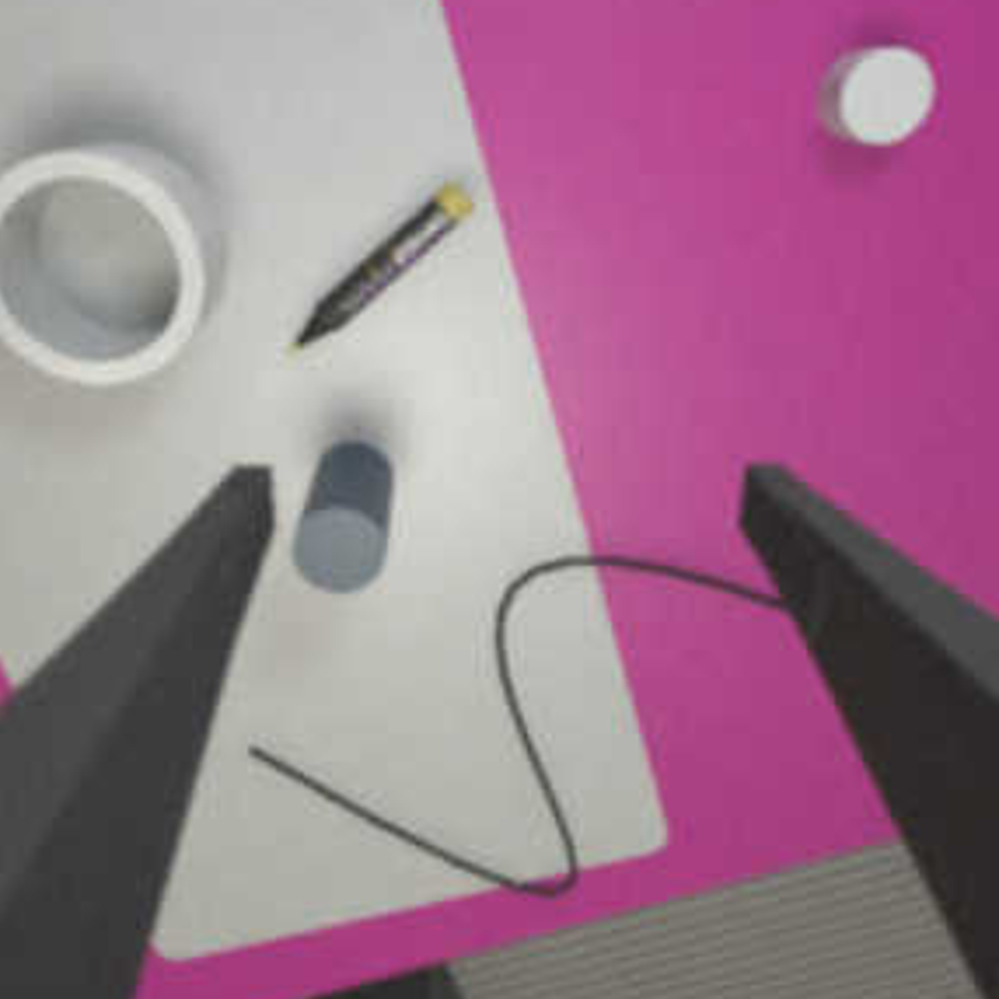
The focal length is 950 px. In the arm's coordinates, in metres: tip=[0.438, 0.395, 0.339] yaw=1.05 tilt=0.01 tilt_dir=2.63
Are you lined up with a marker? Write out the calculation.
Marker: pixel (385, 263)
Where the gripper would land: (464, 215)
Offset right in the image ≈ -0.035 m
Offset up in the image ≈ -0.019 m
Image right, in the arm's axes = (cos(yaw), sin(yaw)) = (cos(1.05), sin(1.05)) = (0.498, 0.867)
Image up, in the arm's axes = (-sin(yaw), cos(yaw)) = (-0.867, 0.498)
Move = offset right × image right + offset up × image up = -0.035 × (0.498, 0.867) + (-0.019) × (-0.867, 0.498) = (-0.001, -0.040) m
New position = tip + move = (0.438, 0.395) + (-0.001, -0.040) = (0.437, 0.355) m
Length of the move = √((-0.001)² + (-0.040)²) = 0.040 m
Lined up (within 0.02 m)? 0.040 ≥ 0.02, so no
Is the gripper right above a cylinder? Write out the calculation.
Cylinder: pixel (344, 518)
Where the gripper would land: (464, 215)
Offset right in the image ≈ -0.051 m
Offset up in the image ≈ -0.114 m
Image right, in the arm's axes = (cos(yaw), sin(yaw)) = (cos(1.05), sin(1.05)) = (0.498, 0.867)
Image up, in the arm's axes = (-sin(yaw), cos(yaw)) = (-0.867, 0.498)
Move = offset right × image right + offset up × image up = -0.051 × (0.498, 0.867) + (-0.114) × (-0.867, 0.498) = (0.073, -0.101) m
New position = tip + move = (0.438, 0.395) + (0.073, -0.101) = (0.511, 0.294) m
Length of the move = √(0.073² + (-0.101)²) = 0.125 m
Lined up (within 0.02 m)? 0.125 ≥ 0.02, so no
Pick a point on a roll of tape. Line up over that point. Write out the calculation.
Roll of tape: pixel (43, 309)
Where the gripper would land: (464, 215)
Offset right in the image ≈ -0.185 m
Offset up in the image ≈ -0.038 m
Image right, in the arm's axes = (cos(yaw), sin(yaw)) = (cos(1.05), sin(1.05)) = (0.498, 0.867)
Image up, in the arm's axes = (-sin(yaw), cos(yaw)) = (-0.867, 0.498)
Move = offset right × image right + offset up × image up = -0.185 × (0.498, 0.867) + (-0.038) × (-0.867, 0.498) = (-0.059, -0.179) m
New position = tip + move = (0.438, 0.395) + (-0.059, -0.179) = (0.379, 0.216) m
Length of the move = √((-0.059)² + (-0.179)²) = 0.188 m
Lined up already (within 0.02 m)? 0.188 ≥ 0.02, so no
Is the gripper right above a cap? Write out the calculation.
Cap: pixel (874, 96)
Where the gripper would land: (464, 215)
Offset right in the image ≈ 0.164 m
Offset up in the image ≈ 0.050 m
Image right, in the arm's axes = (cos(yaw), sin(yaw)) = (cos(1.05), sin(1.05)) = (0.498, 0.867)
Image up, in the arm's axes = (-sin(yaw), cos(yaw)) = (-0.867, 0.498)
Move = offset right × image right + offset up × image up = 0.164 × (0.498, 0.867) + 0.050 × (-0.867, 0.498) = (0.038, 0.167) m
New position = tip + move = (0.438, 0.395) + (0.038, 0.167) = (0.476, 0.562) m
Length of the move = √(0.038² + 0.167²) = 0.171 m
Lined up (within 0.02 m)? 0.171 ≥ 0.02, so no
